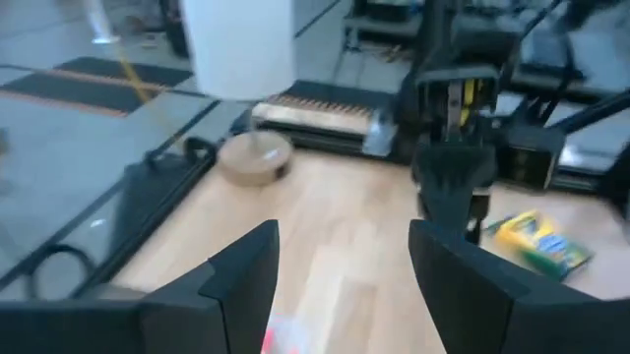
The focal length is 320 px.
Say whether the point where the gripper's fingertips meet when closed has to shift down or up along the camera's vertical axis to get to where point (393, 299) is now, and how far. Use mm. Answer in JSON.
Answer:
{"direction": "down", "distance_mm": 135}

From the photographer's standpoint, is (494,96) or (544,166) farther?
(544,166)

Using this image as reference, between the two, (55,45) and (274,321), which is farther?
(55,45)

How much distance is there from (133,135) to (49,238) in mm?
969

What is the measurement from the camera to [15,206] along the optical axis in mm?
1773

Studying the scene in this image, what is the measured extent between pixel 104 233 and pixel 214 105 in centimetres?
143.9

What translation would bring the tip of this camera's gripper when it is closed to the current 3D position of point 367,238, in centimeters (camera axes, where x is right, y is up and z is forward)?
(6.7, -7.1, 38.0)

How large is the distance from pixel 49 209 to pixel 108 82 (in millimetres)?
1775

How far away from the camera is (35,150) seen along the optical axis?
2.169m

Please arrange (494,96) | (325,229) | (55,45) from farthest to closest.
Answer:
(55,45) → (325,229) → (494,96)

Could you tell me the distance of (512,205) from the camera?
55.1 cm

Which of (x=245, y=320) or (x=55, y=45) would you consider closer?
(x=245, y=320)

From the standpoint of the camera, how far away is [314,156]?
65.4cm

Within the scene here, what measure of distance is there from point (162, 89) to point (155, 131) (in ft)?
2.495

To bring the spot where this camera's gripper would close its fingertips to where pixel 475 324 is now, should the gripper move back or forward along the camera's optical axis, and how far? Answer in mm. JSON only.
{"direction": "back", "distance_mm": 39}

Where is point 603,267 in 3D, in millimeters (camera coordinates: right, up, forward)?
(409, -126, 451)

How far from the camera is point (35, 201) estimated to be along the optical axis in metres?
1.803

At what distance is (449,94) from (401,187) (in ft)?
1.174

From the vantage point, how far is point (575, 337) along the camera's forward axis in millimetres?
47

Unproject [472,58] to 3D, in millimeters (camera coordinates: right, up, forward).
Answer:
(138, 109, 284)

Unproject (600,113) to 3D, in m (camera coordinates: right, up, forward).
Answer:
(0.434, 0.102, 0.483)

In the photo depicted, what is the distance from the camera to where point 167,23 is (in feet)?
11.546

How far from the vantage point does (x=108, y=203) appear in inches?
70.64

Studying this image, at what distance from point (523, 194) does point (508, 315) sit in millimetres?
611

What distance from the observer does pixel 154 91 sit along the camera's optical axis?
2.896m

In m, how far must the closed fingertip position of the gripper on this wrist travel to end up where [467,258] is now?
0.043

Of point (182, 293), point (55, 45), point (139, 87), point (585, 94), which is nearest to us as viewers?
point (182, 293)
